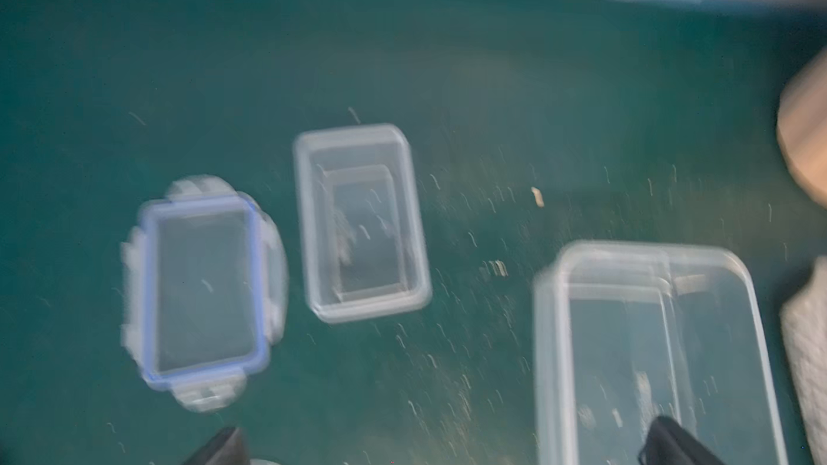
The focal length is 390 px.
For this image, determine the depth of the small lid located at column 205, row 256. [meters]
0.321 meters.
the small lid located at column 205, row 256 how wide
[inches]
4.7 inches.
